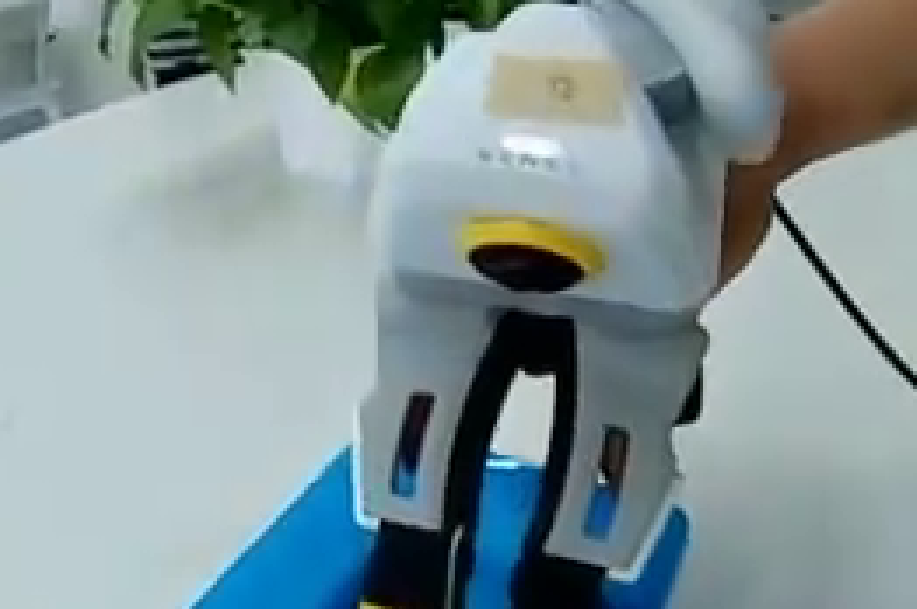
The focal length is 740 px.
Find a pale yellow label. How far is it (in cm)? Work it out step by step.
Pixel: (530, 89)
Endpoints: (491, 86), (624, 93)
Apparent size = sqrt((624 - 491)^2 + (93 - 86)^2) = 133 px
Real size ≈ 2.4 cm
Depth = focal length * real size / apparent size = 740 * 2.4 / 133 = 13.4 cm
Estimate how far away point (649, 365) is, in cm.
17.6
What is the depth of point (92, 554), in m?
0.273
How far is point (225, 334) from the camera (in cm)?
43.4
